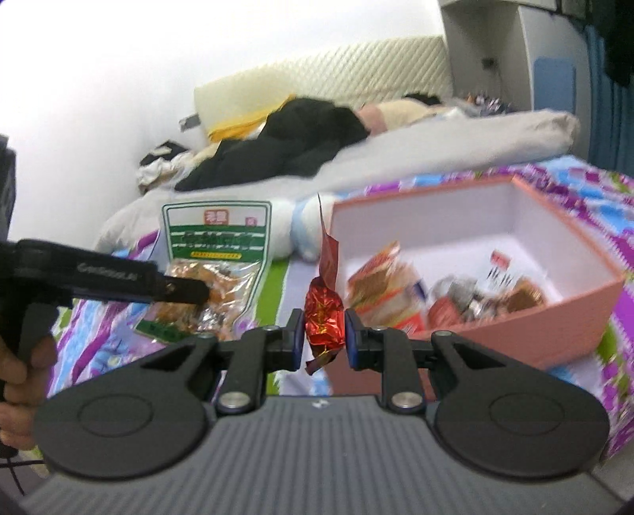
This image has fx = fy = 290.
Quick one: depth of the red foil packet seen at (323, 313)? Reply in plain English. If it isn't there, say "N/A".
The estimated depth of the red foil packet seen at (323, 313) from the camera is 0.132 meters.
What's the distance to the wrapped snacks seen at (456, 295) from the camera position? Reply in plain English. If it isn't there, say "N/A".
The camera sees the wrapped snacks seen at (456, 295) at a depth of 0.359 meters.
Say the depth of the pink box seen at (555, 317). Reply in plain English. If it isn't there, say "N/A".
The camera's distance to the pink box seen at (555, 317) comes out to 0.203 meters.
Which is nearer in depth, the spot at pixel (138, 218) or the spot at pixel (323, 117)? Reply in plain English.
Comparing how far the spot at pixel (138, 218) and the spot at pixel (323, 117) are from the camera, the nearer is the spot at pixel (138, 218).
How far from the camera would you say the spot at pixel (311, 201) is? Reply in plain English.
Judging by eye, the spot at pixel (311, 201) is 0.556 meters from the camera.
